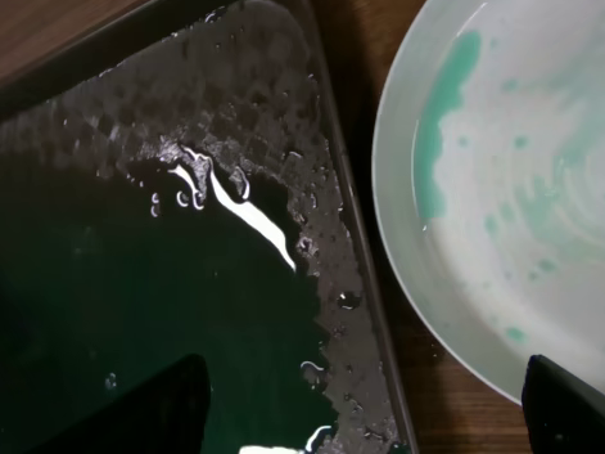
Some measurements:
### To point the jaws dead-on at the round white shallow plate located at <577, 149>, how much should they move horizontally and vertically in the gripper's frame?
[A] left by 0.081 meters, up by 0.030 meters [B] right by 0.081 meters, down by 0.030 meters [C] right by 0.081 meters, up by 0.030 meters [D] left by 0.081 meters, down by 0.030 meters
C

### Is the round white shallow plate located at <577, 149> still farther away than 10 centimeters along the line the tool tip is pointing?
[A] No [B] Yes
A

